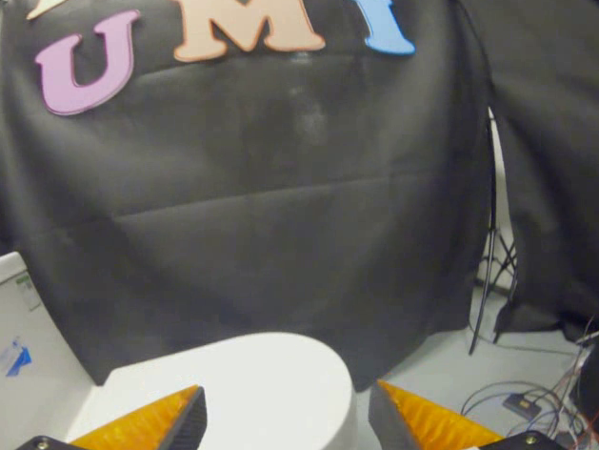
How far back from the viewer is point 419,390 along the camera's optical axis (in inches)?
26.59

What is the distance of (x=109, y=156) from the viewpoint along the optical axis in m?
0.596

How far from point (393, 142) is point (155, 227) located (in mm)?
606

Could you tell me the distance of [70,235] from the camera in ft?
1.946

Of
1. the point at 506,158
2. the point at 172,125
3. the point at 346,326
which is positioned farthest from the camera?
the point at 506,158

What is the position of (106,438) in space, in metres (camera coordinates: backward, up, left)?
(-0.072, -0.087, 0.073)

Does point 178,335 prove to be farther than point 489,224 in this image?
No

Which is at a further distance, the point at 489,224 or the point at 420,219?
the point at 489,224

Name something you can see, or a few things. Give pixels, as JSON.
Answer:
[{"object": "closed lid", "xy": [253, 413]}]

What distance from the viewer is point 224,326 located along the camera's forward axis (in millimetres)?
690

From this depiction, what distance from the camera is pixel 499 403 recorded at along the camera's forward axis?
0.564 m

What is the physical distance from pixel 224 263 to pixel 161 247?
0.485 ft

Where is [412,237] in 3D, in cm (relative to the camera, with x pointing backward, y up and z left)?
(-78.1, -3.1, -29.6)

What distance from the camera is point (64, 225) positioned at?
586 millimetres

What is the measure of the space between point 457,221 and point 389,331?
0.425 meters

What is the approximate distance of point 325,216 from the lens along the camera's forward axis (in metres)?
0.717

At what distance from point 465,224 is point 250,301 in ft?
2.284

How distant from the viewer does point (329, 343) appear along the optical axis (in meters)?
0.747
